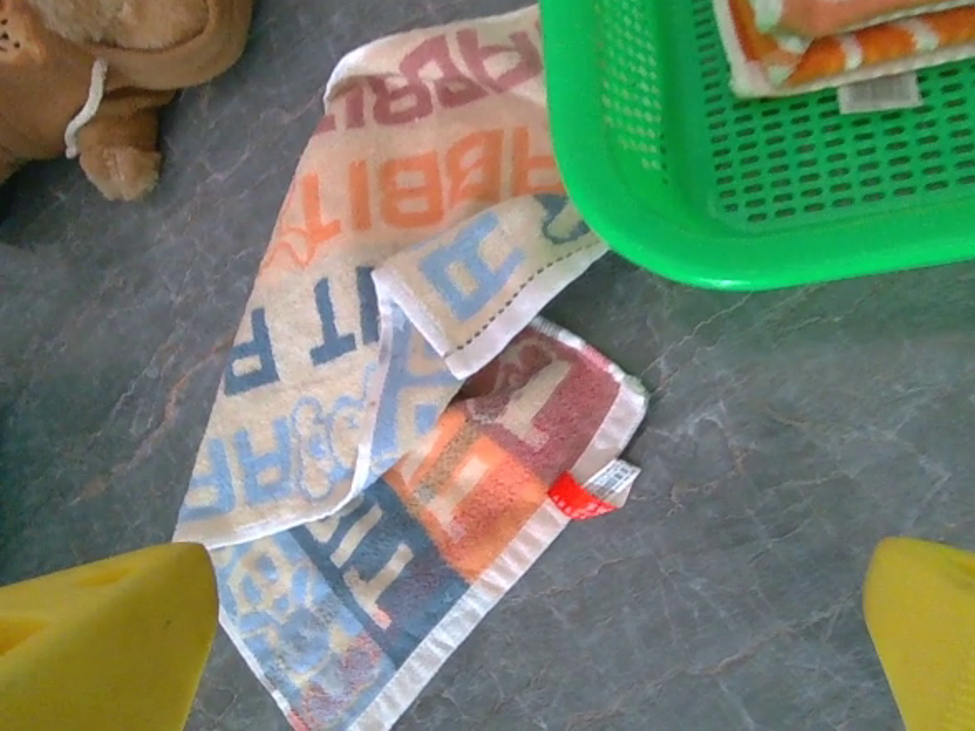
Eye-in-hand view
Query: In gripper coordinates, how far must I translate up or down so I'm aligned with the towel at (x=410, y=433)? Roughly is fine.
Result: The gripper should go 10 centimetres down.
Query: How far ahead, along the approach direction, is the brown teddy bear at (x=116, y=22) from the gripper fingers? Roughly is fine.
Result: I'd say 32 centimetres.
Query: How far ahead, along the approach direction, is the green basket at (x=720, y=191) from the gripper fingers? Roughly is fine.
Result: I'd say 22 centimetres.
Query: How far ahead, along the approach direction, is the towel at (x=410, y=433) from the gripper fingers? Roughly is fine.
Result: I'd say 18 centimetres.
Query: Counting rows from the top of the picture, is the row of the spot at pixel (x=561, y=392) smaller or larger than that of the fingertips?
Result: The row number is smaller for the spot at pixel (x=561, y=392).
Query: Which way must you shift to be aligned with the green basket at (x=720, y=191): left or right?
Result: Easy: right.
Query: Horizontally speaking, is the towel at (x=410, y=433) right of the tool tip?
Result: no
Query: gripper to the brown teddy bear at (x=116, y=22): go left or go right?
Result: Left!
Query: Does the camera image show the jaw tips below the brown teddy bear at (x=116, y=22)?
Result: Yes.
